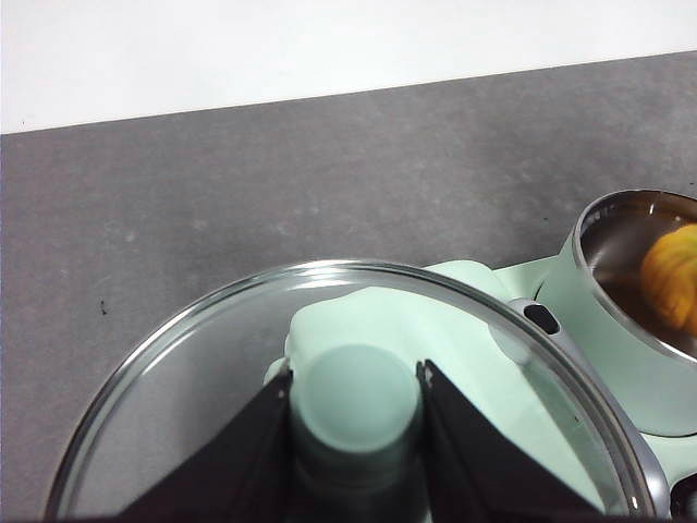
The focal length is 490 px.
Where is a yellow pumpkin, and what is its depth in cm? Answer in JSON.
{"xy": [669, 266], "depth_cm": 35.9}
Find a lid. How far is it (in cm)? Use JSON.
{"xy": [199, 367], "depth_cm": 16.9}
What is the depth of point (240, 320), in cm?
17.7
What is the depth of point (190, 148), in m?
0.575
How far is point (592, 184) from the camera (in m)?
0.598
